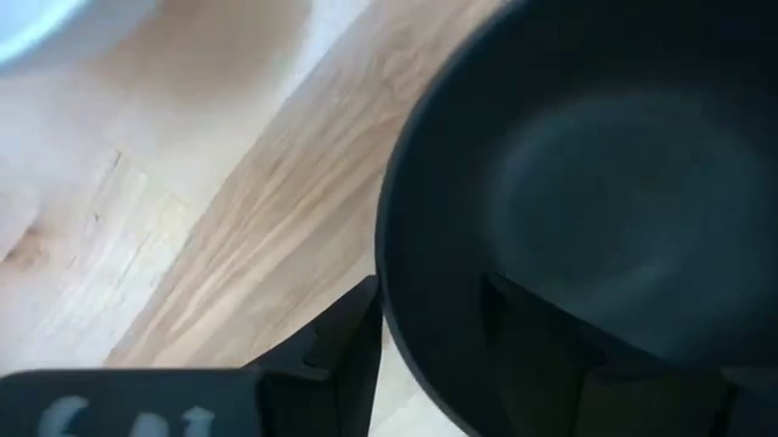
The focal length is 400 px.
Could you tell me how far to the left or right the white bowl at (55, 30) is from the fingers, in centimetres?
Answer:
8.2 centimetres to the left.
